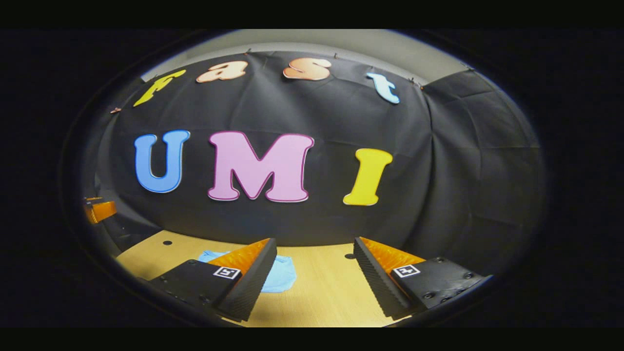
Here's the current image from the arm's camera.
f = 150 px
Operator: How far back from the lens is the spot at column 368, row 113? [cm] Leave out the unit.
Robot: 46.8
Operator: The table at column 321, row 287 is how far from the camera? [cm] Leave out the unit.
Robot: 37.2
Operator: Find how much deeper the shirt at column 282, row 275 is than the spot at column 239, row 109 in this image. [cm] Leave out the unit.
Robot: 6.4
